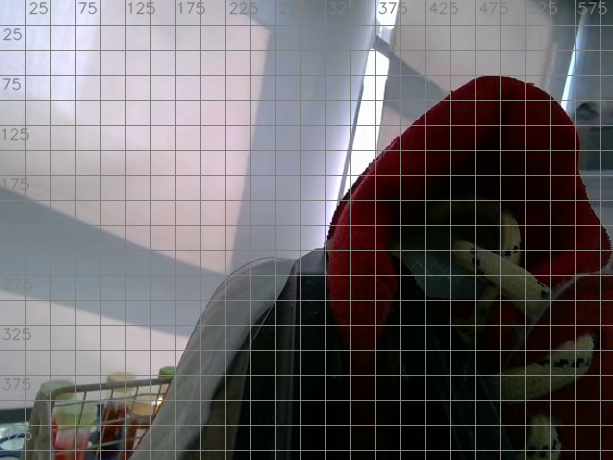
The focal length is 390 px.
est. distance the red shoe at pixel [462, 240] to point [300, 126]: 82.9 centimeters.
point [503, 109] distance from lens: 7.1 centimeters.
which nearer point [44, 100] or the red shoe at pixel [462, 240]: The red shoe at pixel [462, 240].
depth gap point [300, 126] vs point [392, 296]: 81.5 centimeters.
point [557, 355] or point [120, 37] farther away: Point [120, 37].
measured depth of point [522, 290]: 7.2 centimeters.
